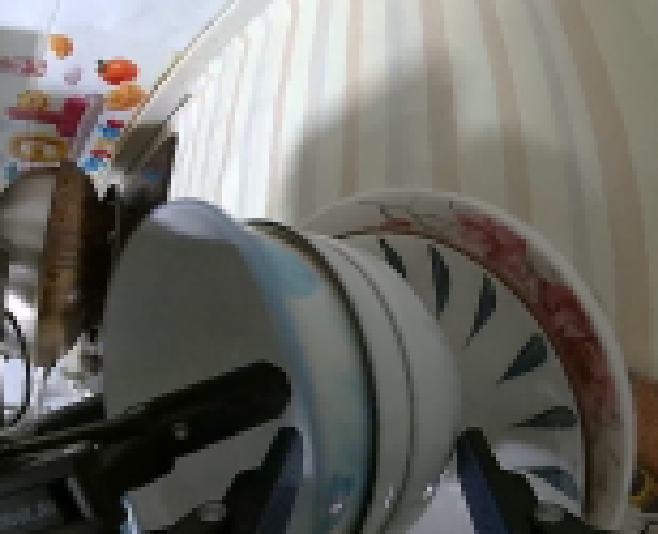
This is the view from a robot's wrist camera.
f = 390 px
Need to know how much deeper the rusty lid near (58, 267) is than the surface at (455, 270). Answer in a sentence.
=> My estimate is 24.7 cm.
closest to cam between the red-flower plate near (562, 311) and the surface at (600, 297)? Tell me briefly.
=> Closer: the red-flower plate near (562, 311)
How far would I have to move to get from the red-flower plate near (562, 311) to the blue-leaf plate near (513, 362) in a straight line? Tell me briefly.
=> About 2.4 cm apart.
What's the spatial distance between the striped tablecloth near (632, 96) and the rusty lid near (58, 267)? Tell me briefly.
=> ~49.9 cm
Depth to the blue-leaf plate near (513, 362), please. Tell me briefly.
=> 10.6 cm.
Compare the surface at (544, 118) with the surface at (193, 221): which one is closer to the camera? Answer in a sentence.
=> That would be the surface at (193, 221).
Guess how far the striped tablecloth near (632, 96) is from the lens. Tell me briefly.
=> Roughly 10.9 cm from the viewpoint.
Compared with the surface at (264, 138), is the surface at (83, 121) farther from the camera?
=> Yes.
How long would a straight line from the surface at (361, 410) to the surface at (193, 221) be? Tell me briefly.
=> 5.9 cm
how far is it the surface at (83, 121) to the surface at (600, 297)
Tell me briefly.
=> About 67.9 cm, straight-line.
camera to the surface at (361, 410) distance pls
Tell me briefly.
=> Approximately 7.2 cm.
